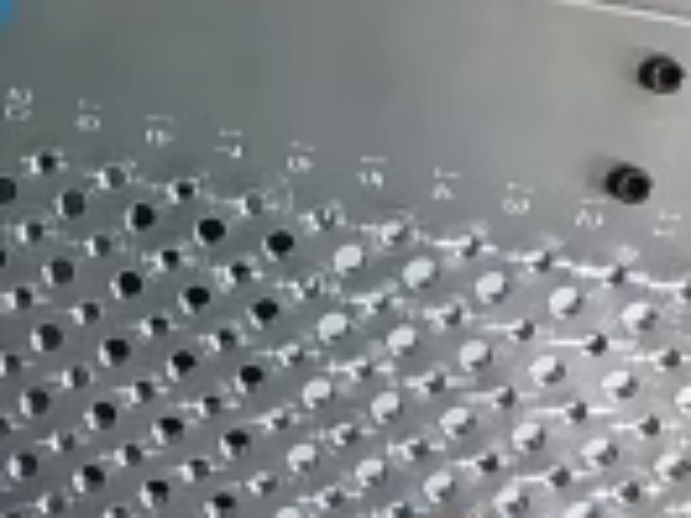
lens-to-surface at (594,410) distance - 459 millimetres.
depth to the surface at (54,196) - 438 millimetres.
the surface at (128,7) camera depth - 429 millimetres.
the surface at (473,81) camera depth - 438 millimetres.
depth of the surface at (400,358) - 453 millimetres.
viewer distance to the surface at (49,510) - 458 millimetres.
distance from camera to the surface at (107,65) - 432 millimetres.
